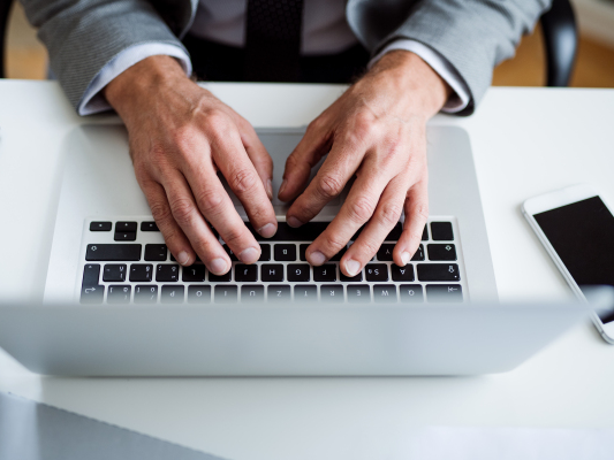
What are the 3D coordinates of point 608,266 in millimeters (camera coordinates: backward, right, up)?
(-498, 312, -38)

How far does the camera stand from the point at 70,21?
0.59 meters

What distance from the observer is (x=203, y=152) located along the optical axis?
0.51 meters

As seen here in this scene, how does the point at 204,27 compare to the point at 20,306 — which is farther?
the point at 204,27

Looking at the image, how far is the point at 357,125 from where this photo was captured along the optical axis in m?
0.52

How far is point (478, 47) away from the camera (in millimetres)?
607

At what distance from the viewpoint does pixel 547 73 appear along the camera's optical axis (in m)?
0.73

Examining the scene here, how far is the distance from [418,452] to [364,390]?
7 cm

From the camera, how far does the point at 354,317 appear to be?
0.29 meters

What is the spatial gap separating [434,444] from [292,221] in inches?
9.7

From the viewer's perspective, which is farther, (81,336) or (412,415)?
(412,415)

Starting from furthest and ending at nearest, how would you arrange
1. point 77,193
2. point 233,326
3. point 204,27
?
point 204,27, point 77,193, point 233,326

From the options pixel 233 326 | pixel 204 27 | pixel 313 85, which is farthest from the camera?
pixel 204 27

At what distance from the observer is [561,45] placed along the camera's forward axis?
721 mm

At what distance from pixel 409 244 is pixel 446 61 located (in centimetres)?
27

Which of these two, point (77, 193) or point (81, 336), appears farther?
point (77, 193)

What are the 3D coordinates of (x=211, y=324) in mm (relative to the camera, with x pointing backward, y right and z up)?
(-302, -61, -61)

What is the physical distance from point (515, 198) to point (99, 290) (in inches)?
18.4

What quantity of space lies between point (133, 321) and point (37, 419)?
0.20m

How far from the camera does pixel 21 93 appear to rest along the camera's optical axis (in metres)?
0.61

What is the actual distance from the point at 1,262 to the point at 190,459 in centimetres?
28

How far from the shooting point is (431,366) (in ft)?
1.36

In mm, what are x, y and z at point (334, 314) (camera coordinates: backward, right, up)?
(-285, 17, -51)
